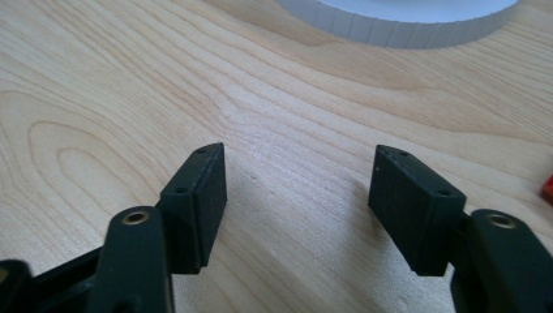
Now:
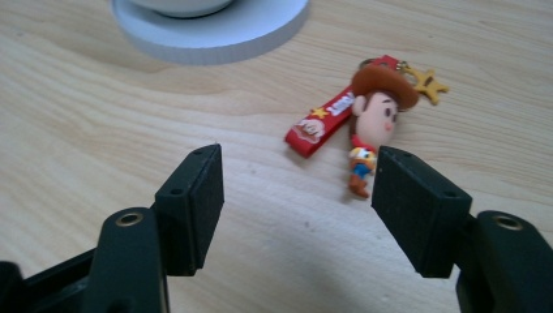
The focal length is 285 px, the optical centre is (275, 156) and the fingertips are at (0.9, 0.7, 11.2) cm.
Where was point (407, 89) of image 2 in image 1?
out of view
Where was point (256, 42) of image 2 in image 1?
[469, 24]
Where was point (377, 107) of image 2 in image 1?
out of view
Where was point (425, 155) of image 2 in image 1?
out of view
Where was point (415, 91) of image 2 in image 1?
out of view
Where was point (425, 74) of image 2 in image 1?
out of view
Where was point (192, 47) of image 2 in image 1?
[381, 18]
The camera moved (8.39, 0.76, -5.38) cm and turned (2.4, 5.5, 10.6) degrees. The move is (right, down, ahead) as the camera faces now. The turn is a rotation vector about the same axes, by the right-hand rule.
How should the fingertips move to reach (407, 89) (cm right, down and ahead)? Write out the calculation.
Match in image 1: out of view, so can't triangulate
Depth: about 15.4 cm
Right of the camera = (x - centre x) * depth / focal length = (407 - 275) * 15.4 / 285 = 7.1 cm
Down from the camera = (y - centre y) * depth / focal length = (89 - 156) * 15.4 / 285 = -3.6 cm
From the fingertips = (right, down, depth) - fingertips = (7.1, -3.6, 15.4) - (0.9, 0.7, 11.2) = (6.2, -4.3, 4.2) cm
Would the fingertips close on that exact spot? no
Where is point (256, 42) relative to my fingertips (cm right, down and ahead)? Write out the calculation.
Match in image 1: (469, 24)
Lens distortion: small
With the camera's turn undone = (469, 24) rotated by (-2.4, -5.5, -10.6) degrees = (404, 16)
Disparity in x = 404 - 256 = 148 px
Pixels from centre = 404 - 275 = 129 px
Depth = (focal length * move right - pixels from centre * move ahead) / disparity = (285 * 8.39 - 129 * (-5.38)) / 148 = (2391.15 - (-694.02)) / 148 = 3085.17 / 148 = 20.8 cm
Right of the camera = (x - centre x) * depth / focal length = (256 - 275) * 20.8 / 285 = -1.4 cm
Down from the camera = (y - centre y) * depth / focal length = (42 - 156) * 20.8 / 285 = -8.3 cm
From the fingertips = (right, down, depth) - fingertips = (-1.4, -8.3, 20.8) - (0.9, 0.7, 11.2) = (-2.3, -9.0, 9.6) cm
Would the fingertips close on that exact spot? no
